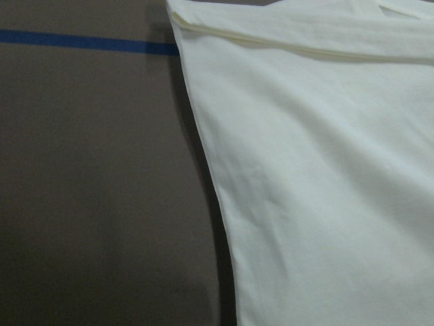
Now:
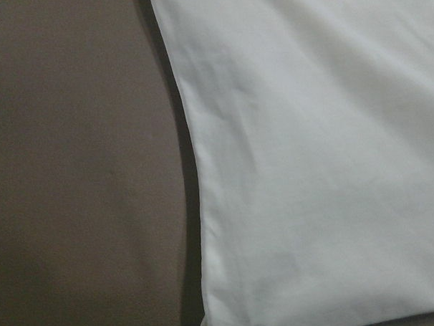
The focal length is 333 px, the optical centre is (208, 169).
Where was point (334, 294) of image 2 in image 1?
out of view
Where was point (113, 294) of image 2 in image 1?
out of view
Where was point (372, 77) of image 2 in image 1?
[385, 180]
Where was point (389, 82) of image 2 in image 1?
[400, 185]
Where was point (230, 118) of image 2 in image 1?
[262, 224]
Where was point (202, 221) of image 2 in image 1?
[239, 322]
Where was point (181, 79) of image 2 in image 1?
[219, 187]
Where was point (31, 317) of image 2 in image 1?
out of view
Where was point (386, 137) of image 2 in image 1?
[398, 237]
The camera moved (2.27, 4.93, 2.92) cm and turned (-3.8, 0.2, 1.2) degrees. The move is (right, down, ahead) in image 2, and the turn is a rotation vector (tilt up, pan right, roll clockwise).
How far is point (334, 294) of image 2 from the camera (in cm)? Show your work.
In image 1: out of view, so can't triangulate
Estimated depth ≈ 17.3 cm
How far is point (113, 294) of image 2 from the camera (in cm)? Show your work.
In image 1: out of view, so can't triangulate
Estimated depth ≈ 15.5 cm
